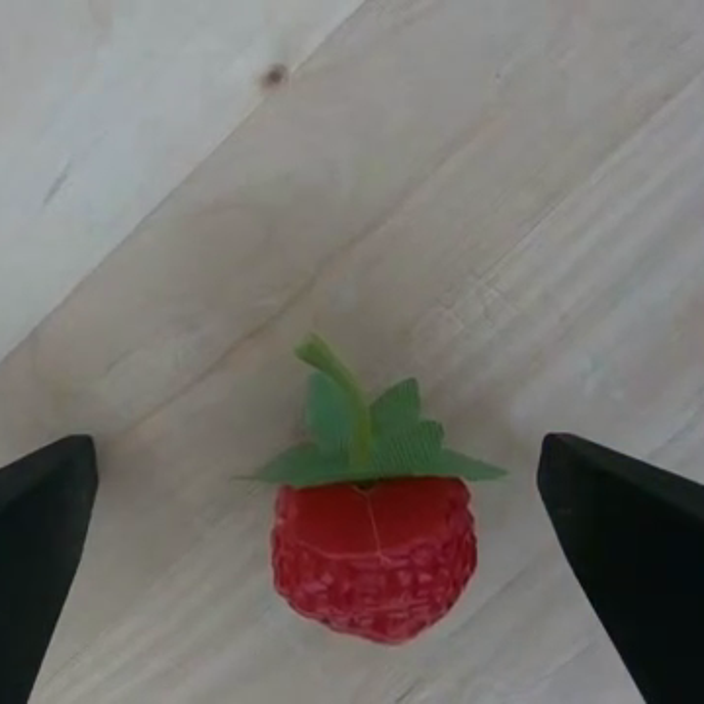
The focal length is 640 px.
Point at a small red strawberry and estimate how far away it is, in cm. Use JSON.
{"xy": [374, 540], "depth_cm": 8.7}
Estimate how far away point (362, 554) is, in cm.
8.6
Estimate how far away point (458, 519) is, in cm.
9.0
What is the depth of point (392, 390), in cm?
11.1
